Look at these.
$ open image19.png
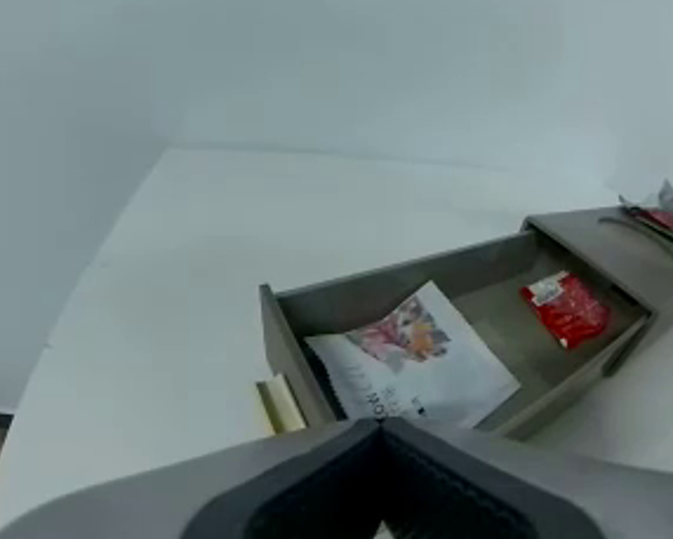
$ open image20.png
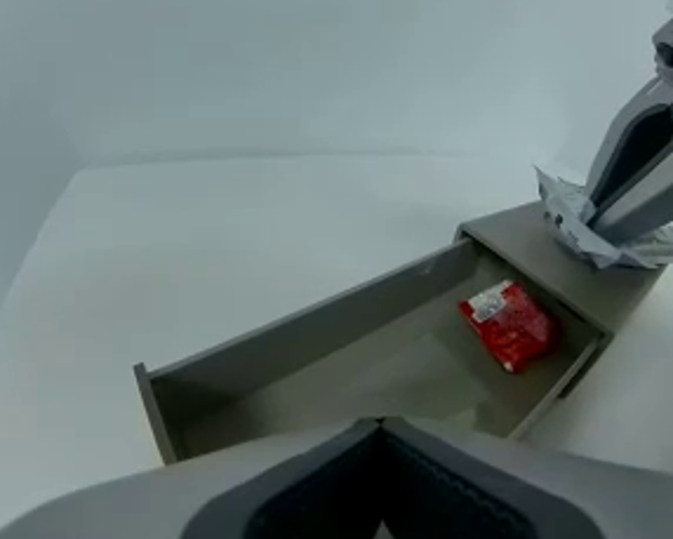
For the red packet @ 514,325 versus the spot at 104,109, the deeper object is the spot at 104,109.
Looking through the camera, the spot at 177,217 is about 0.326 m away.
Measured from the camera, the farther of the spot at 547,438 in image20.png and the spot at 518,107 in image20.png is the spot at 518,107 in image20.png.
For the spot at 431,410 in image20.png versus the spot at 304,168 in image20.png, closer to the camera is the spot at 431,410 in image20.png.
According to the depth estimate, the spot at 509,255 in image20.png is 0.204 m from the camera.
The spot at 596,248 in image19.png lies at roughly 0.220 m from the camera.
